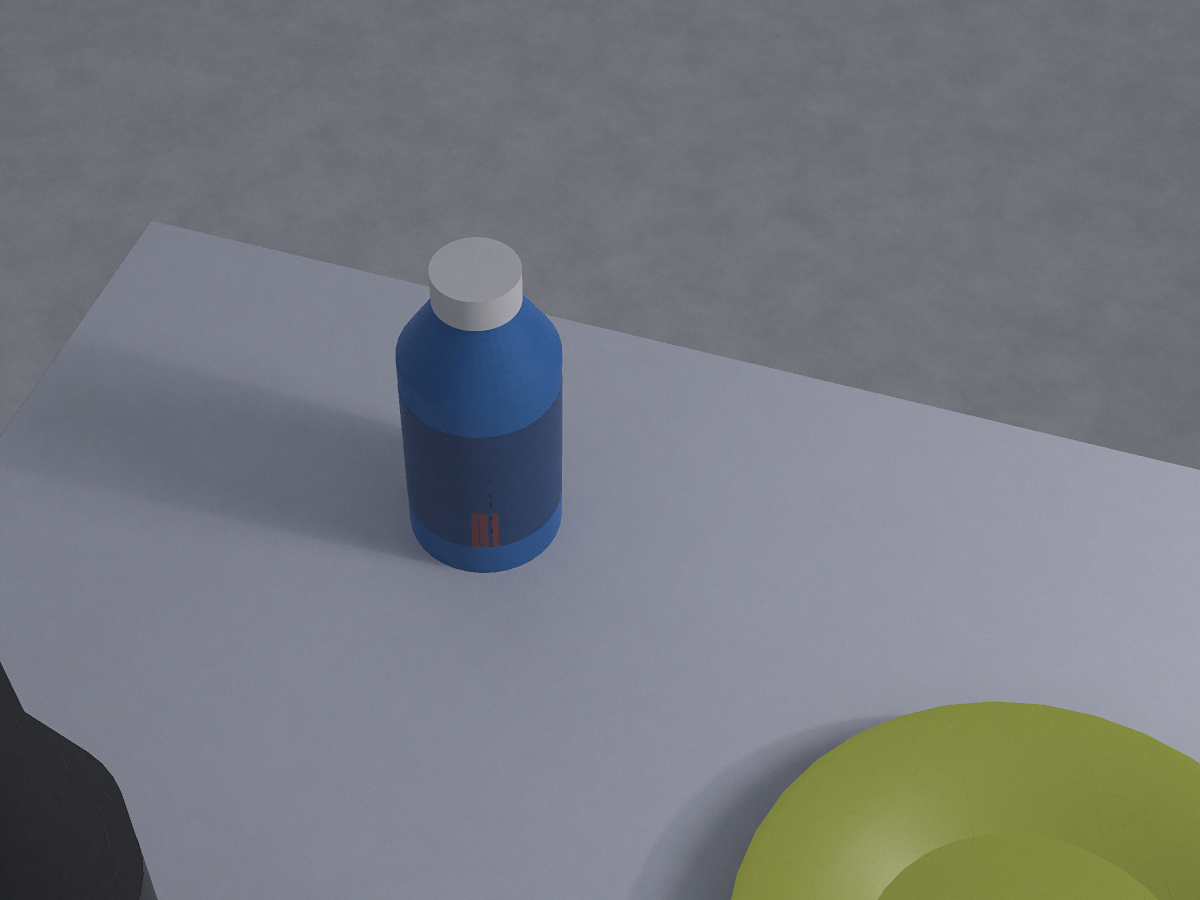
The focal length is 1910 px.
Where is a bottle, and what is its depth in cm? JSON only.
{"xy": [481, 412], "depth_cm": 62.0}
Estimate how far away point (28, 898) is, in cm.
43.5
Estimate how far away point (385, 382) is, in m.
0.746
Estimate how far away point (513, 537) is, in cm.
67.4
